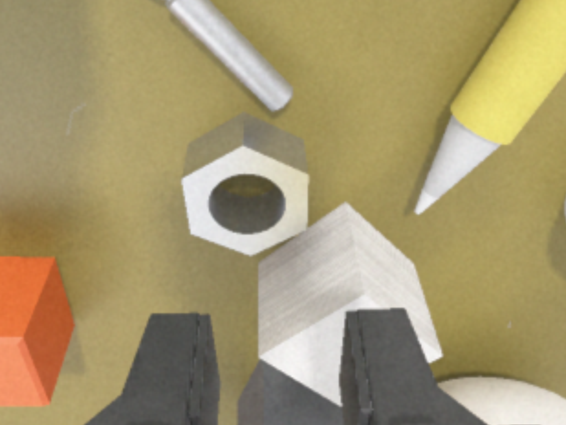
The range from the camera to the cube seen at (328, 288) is 147 mm.
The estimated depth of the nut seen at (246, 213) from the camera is 155 mm.
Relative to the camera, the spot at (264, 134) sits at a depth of 140 mm.
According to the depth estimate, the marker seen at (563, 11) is 113 mm from the camera.
